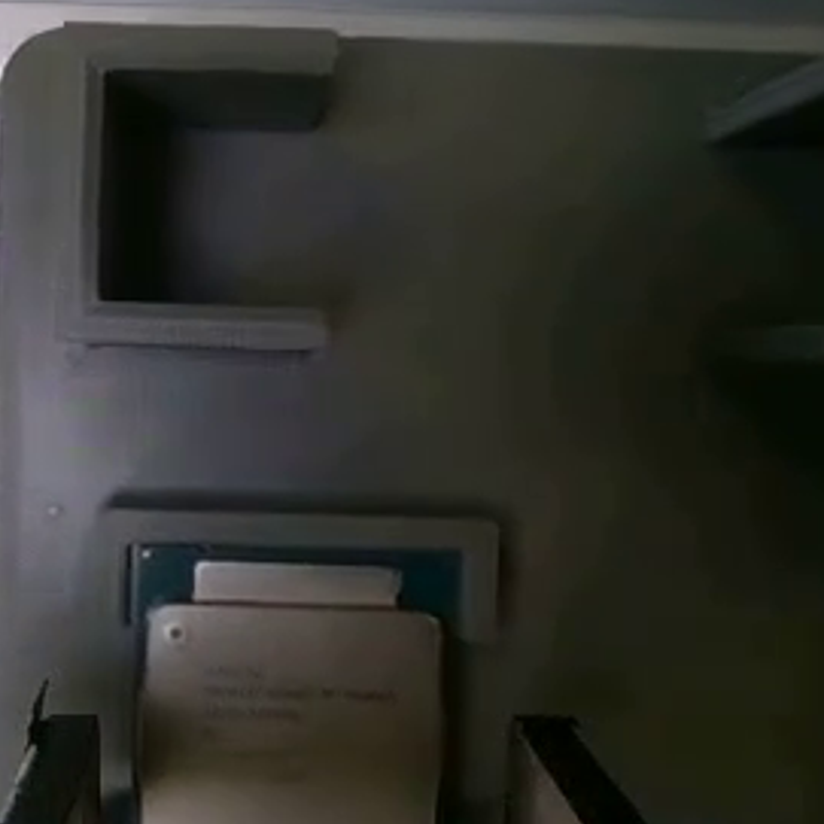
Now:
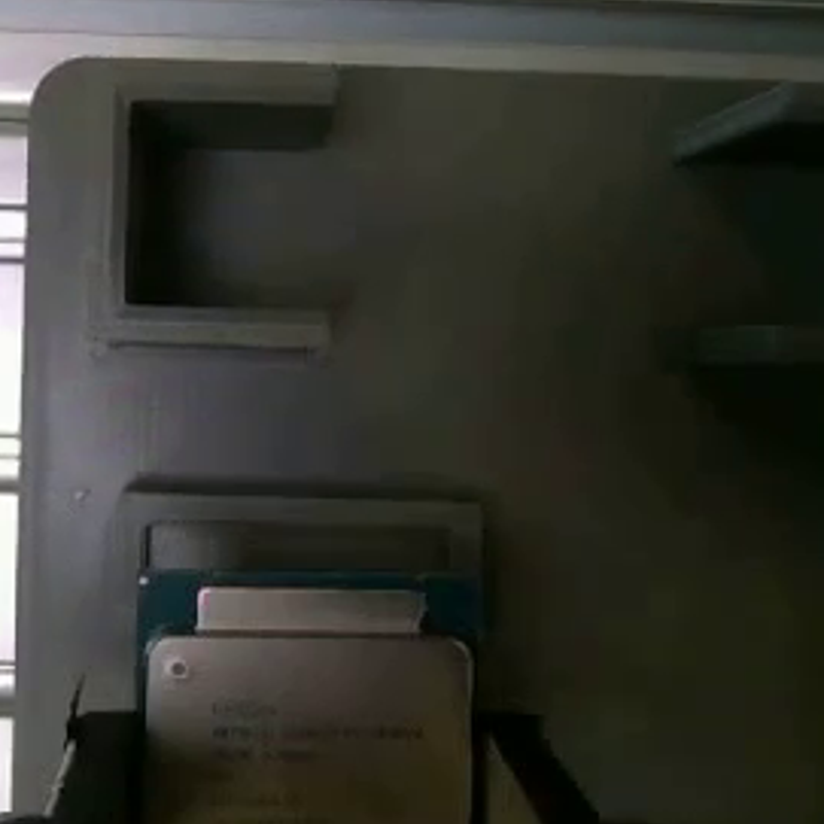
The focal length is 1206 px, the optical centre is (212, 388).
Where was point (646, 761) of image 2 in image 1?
[675, 801]
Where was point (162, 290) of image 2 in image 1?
[143, 285]
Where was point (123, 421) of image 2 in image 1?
[101, 428]
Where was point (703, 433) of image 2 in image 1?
[739, 442]
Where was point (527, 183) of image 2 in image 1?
[546, 168]
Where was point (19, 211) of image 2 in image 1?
out of view
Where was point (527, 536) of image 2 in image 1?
[546, 555]
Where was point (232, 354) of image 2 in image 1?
[222, 355]
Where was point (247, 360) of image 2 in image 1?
[238, 362]
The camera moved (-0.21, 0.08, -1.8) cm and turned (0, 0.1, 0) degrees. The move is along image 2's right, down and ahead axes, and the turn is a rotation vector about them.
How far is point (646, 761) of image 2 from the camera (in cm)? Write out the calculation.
Match in image 1: (675, 801)
Lens distortion: small
Without the rotation = (675, 801) rotated by (0, -0.1, 0) degrees = (673, 801)
Shift in y = 801 - 761 = 40 px
Pixels from centre = 801 - 388 = 413 px
Depth = (focal length * move down - pixels from centre * move ahead) / shift = (1206 * 0.08 - 413 * (-1.8)) / 40 = (96.48 - (-743.4)) / 40 = 839.88 / 40 = 21.0 cm
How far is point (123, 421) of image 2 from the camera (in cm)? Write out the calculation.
Match in image 1: (101, 428)
Lens distortion: small
Without the rotation = (101, 428) rotated by (0, -0.1, 0) degrees = (99, 428)
Shift in x = 99 - 123 = -24 px
Pixels from centre = 99 - 212 = -113 px
Depth = (focal length * move right - pixels from centre * move ahead) / shift = (1206 * (-0.21) - (-113) * (-1.8)) / (-24) = (-253.26 - 203.4) / (-24) = -456.66 / (-24) = 19.0 cm
